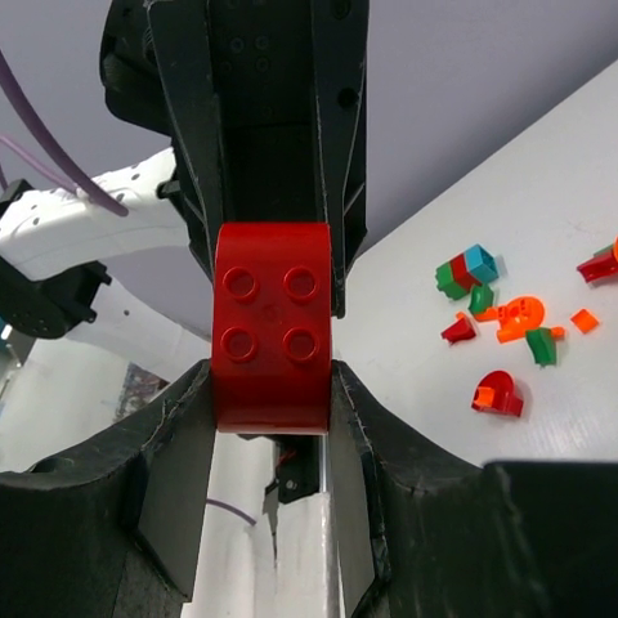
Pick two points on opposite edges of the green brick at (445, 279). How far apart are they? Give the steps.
Physical span ≈ 4.2 cm
Opposite edges: (439, 268), (457, 299)
Span in pixels = sqrt((457 - 439)^2 + (299 - 268)^2) = 36 px
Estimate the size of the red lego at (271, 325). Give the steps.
Physical span ≈ 5.8 cm
Opposite edges: (271, 223), (271, 433)
Span in pixels = 433 - 223 = 210 px
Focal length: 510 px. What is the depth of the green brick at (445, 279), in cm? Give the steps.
Distance = focal length * physical span / span in pixels = 510 * 4.2 / 36 = 59.5 cm
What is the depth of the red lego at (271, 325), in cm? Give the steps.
Distance = focal length * physical span / span in pixels = 510 * 5.8 / 210 = 14.1 cm
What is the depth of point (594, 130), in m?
0.55
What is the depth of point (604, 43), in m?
0.60
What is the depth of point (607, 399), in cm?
40.5
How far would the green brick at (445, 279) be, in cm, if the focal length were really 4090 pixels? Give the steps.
Distance = focal length * physical span / span in pixels = 4090 * 4.2 / 36 = 477.2 cm
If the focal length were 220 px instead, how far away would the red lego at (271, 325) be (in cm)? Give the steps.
Distance = focal length * physical span / span in pixels = 220 * 5.8 / 210 = 6.1 cm
